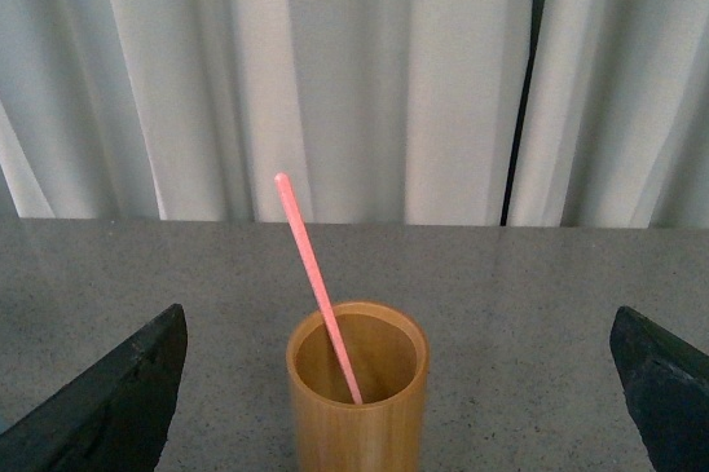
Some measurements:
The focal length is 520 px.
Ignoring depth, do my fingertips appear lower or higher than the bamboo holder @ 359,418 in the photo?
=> The fingertips are higher in the photo.
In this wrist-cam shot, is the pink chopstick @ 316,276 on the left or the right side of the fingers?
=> Left for the pink chopstick @ 316,276.
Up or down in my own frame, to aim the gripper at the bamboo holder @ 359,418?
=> For pointing at the bamboo holder @ 359,418, the required vertical shift in the gripper frame is down.
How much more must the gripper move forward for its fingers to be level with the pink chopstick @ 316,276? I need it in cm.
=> Looks like 16.9 cm.
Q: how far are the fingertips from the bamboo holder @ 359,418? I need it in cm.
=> 18.2 cm in a straight line.
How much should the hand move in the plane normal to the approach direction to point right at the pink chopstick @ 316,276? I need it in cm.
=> Move 2.7 cm to the left and 12.1 cm down.
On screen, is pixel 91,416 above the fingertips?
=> No.
